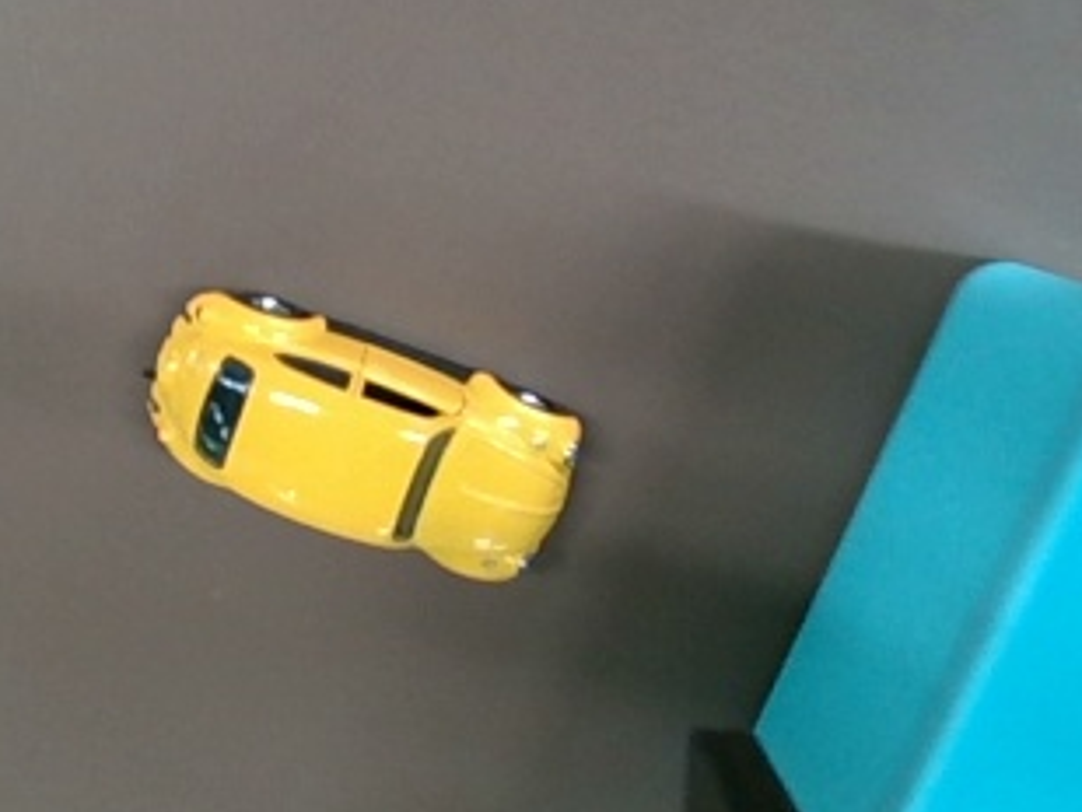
How wide is the yellow beetle car from the gripper's point of view? I need it in cm.
About 5.0 cm
what length is the yellow beetle car
I need it in cm.
About 10.5 cm
